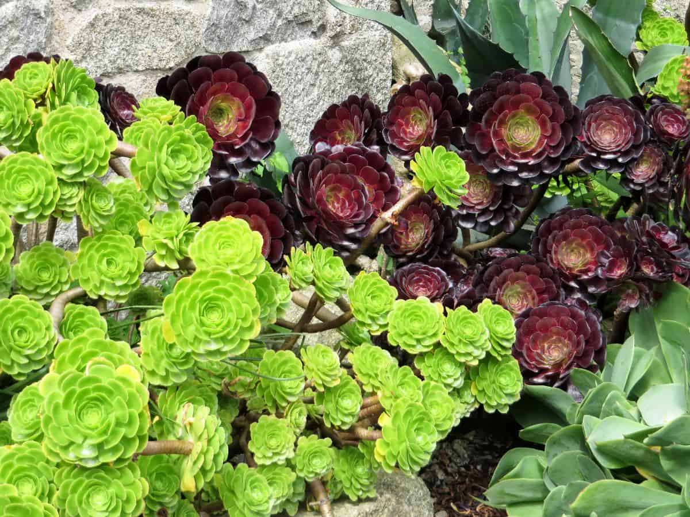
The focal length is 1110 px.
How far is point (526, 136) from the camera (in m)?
1.863
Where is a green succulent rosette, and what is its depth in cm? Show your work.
Location: (94, 414)
Edges: (41, 424), (148, 406)
Apparent span = sqrt((148 - 41)^2 + (424 - 406)^2) = 109 px
Real span: about 12.3 cm
Distance from the camera = focal length * real span / apparent span = 1110 * 12.3 / 109 = 125.3 cm
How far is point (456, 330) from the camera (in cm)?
167.8
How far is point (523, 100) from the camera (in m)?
1.871
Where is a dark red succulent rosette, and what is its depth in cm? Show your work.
Location: (227, 104)
Edges: (187, 65), (273, 150)
Apparent span = sqrt((273 - 187)^2 + (150 - 65)^2) = 121 px
Real span: about 18.9 cm
Distance from the camera = focal length * real span / apparent span = 1110 * 18.9 / 121 = 173.4 cm
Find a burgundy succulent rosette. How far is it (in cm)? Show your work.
Location: (558, 342)
Edges: (513, 352), (601, 332)
Apparent span = sqrt((601 - 513)^2 + (352 - 332)^2) = 90 px
Real span: about 15.0 cm
Distance from the camera = focal length * real span / apparent span = 1110 * 15.0 / 90 = 185.0 cm
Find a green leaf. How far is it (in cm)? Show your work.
Location: (605, 56)
Edges: (572, 7), (632, 95)
Apparent span = sqrt((632 - 572)^2 + (95 - 7)^2) = 107 px
Real span: about 20.7 cm
Distance from the camera = focal length * real span / apparent span = 1110 * 20.7 / 107 = 214.7 cm
